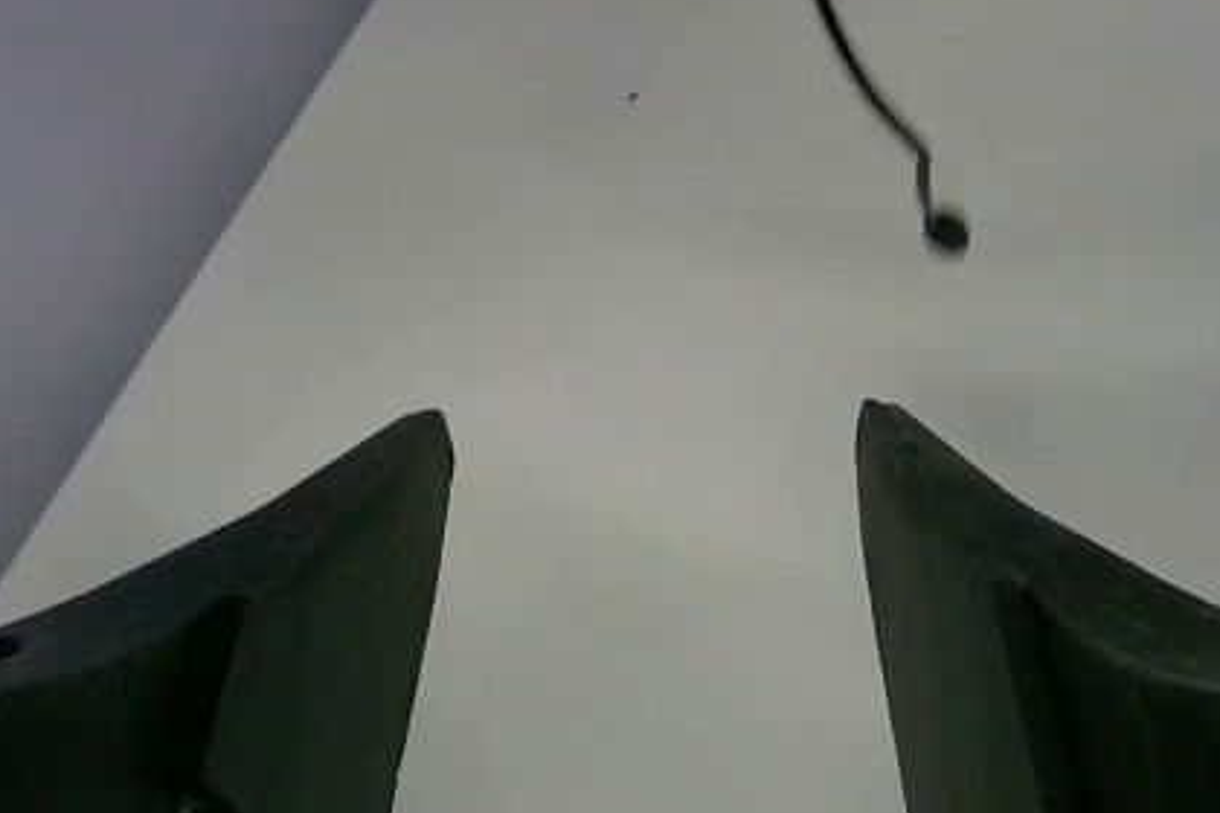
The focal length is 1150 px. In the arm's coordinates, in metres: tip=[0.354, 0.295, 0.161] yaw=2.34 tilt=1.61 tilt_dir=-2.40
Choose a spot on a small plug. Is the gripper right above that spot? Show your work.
Small plug: at (945, 233)
Where the gripper would land: (1051, 753)
Error right in the image ≈ 0.004 m
Error up in the image ≈ 0.139 m
Image right, in the arm's axes = (cos(yaw), sin(yaw)) = (cos(2.34), sin(2.34)) = (-0.696, 0.718)
Image up, in the arm's axes = (-sin(yaw), cos(yaw)) = (-0.718, -0.696)
Move = error right × image right + error up × image up = 0.004 × (-0.696, 0.718) + 0.139 × (-0.718, -0.696) = (-0.103, -0.094) m
Target = tip + move = (0.354, 0.295) + (-0.103, -0.094) = (0.251, 0.201) m
Length of the move = √((-0.103)² + (-0.094)²) = 0.139 m
Lined up (within 0.02 m)? 0.139 ≥ 0.02, so no
